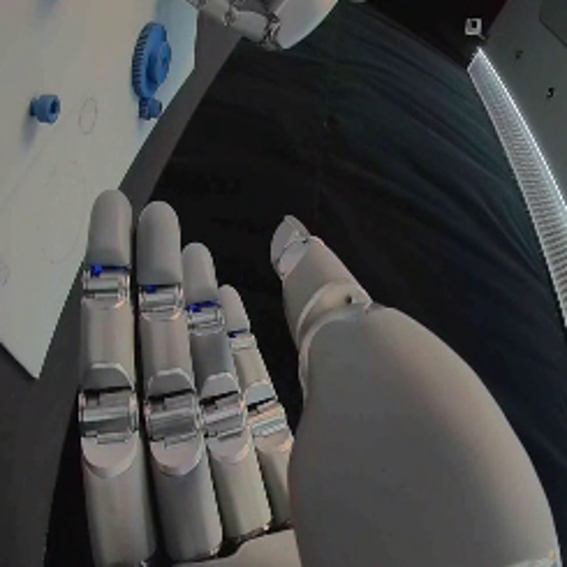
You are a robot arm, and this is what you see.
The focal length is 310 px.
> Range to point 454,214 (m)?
1.287 m.
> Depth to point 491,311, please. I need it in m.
1.115 m.
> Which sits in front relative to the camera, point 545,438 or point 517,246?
Point 545,438.
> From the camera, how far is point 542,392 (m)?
1.050 m.
